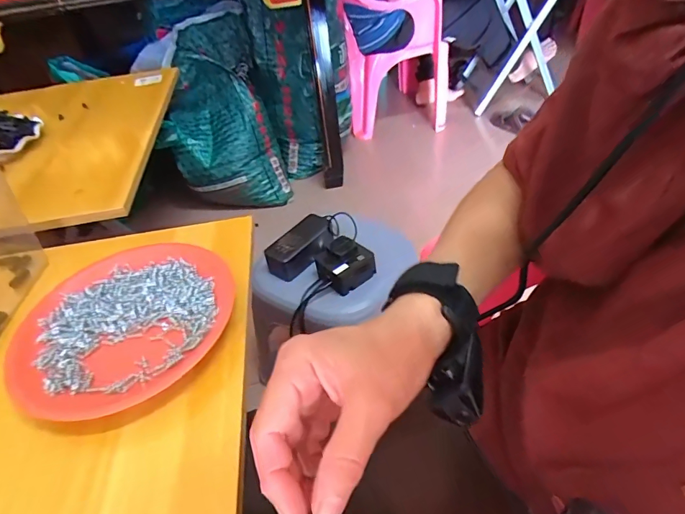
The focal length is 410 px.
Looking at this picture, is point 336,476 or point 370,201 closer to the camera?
point 336,476

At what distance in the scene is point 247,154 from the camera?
4.279 feet

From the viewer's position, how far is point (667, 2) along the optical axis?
0.591 ft

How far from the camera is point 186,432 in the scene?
31.7 cm

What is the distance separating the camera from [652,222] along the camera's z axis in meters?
0.215

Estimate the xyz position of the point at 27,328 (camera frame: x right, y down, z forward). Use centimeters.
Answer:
(-29.6, 6.7, 38.4)

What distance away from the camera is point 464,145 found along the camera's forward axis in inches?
75.90

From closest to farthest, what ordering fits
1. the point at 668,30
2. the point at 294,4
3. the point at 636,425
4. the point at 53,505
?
the point at 668,30, the point at 636,425, the point at 53,505, the point at 294,4

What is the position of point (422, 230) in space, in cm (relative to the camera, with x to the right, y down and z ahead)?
(37.7, -12.3, 191.8)

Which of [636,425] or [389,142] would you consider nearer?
[636,425]

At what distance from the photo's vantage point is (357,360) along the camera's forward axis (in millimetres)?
216

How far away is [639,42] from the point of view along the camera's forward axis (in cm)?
19.1

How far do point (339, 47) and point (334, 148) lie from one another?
0.314 meters

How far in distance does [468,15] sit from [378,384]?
169.7 centimetres

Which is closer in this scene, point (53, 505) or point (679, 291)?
point (679, 291)

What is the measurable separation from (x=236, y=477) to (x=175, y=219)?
4.231 ft

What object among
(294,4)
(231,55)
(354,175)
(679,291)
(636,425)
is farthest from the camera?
(354,175)

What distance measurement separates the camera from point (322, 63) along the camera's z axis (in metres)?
1.265

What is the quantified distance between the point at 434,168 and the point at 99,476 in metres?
1.817

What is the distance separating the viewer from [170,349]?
363 millimetres

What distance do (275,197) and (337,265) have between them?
807 millimetres

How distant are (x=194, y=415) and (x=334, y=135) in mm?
1225

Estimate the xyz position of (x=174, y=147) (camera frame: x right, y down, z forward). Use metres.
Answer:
(-0.515, -0.336, 1.260)
